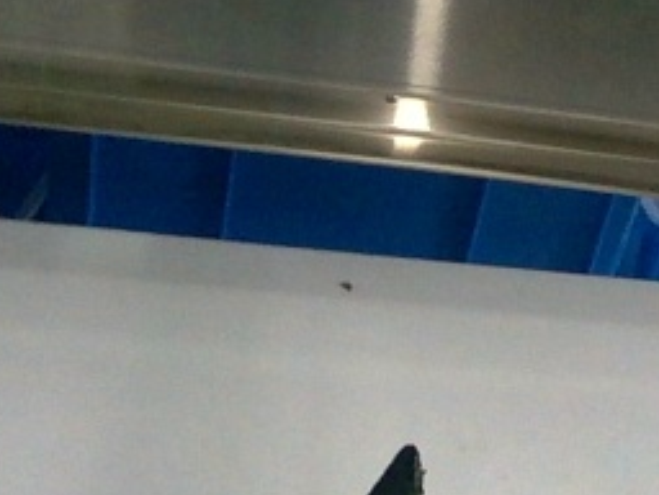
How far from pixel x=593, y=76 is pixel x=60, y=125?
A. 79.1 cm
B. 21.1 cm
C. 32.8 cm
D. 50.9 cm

B

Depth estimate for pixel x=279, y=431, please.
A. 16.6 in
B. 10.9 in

A

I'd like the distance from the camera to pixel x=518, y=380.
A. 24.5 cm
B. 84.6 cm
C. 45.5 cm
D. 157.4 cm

C

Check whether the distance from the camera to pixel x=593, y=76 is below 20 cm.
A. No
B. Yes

A

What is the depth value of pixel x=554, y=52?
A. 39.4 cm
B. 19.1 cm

A

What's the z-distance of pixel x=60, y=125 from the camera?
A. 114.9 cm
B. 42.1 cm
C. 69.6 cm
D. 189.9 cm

B

